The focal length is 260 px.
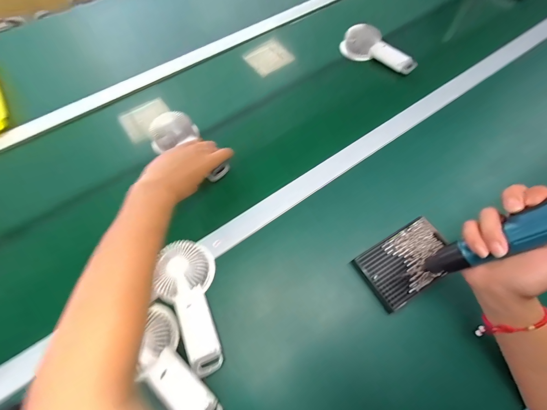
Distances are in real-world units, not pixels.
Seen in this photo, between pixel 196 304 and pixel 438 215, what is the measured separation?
102.8 cm

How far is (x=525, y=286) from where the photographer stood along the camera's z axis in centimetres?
26.5

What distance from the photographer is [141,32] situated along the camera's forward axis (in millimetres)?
1493

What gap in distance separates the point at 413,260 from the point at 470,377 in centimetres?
17.6

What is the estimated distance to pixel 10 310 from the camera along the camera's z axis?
1.458 feet

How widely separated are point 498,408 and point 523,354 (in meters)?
0.098

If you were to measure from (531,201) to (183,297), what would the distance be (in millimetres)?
418

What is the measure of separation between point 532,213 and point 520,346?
174mm

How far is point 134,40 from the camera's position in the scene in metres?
1.492

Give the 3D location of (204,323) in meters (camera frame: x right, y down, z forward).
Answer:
(-0.094, 0.160, 0.356)

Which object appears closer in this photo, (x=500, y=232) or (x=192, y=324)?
(x=500, y=232)

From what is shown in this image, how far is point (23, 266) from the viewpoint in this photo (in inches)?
18.96

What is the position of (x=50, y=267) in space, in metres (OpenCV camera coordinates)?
(-0.438, 0.122, 0.516)

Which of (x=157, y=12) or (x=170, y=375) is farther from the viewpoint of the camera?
(x=157, y=12)

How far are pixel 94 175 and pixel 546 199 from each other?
80.1 centimetres

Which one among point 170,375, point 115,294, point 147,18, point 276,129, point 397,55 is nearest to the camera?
point 115,294

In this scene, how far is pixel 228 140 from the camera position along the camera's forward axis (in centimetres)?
100.2

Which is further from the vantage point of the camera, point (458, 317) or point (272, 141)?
point (272, 141)

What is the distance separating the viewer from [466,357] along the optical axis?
0.373 meters

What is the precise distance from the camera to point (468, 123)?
2.406ft

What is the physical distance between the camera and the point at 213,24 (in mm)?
1618

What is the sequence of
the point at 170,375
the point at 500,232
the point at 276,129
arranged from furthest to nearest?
the point at 276,129, the point at 170,375, the point at 500,232

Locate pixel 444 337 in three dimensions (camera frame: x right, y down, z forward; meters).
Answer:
(0.258, 0.199, 0.396)
